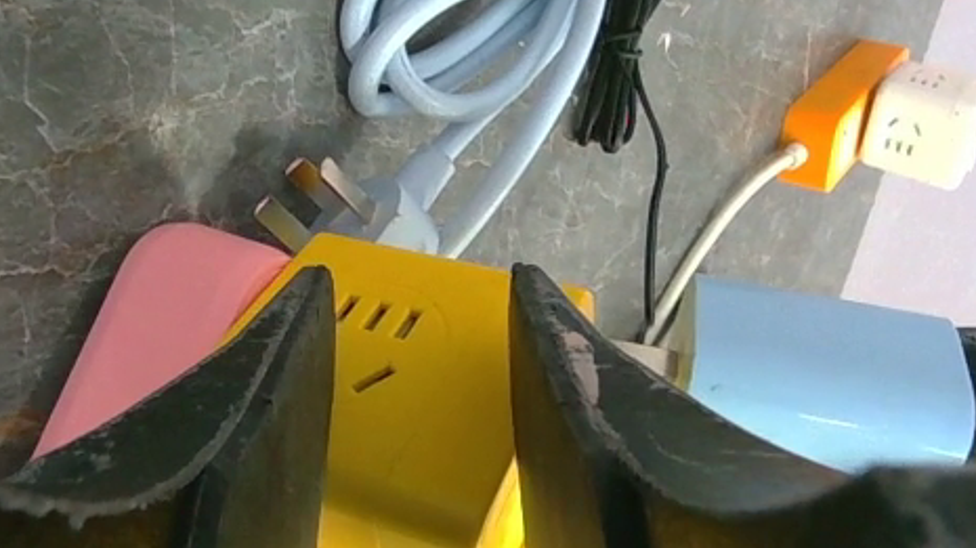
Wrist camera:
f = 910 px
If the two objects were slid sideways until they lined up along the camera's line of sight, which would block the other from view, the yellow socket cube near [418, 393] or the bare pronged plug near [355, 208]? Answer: the yellow socket cube
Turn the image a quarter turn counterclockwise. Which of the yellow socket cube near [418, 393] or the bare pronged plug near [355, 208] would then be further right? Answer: the yellow socket cube
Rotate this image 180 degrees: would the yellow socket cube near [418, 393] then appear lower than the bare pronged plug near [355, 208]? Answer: no
